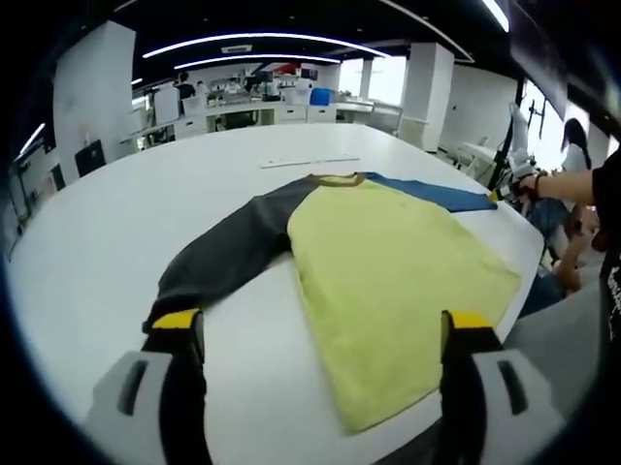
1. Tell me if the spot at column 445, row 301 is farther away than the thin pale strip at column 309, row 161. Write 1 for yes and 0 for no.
0
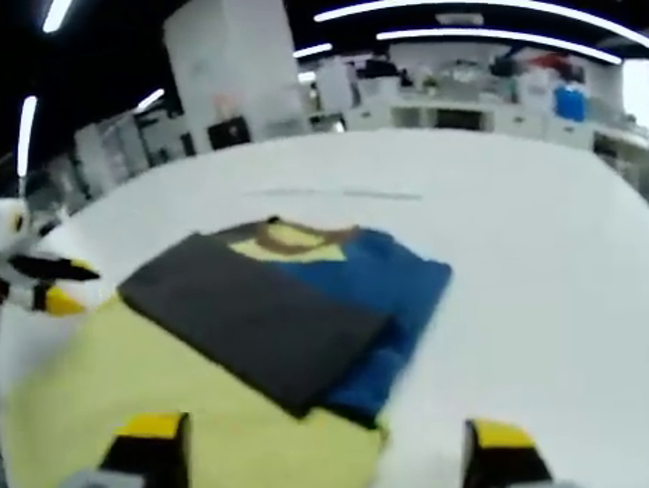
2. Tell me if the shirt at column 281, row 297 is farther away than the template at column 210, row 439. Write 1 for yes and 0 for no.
1
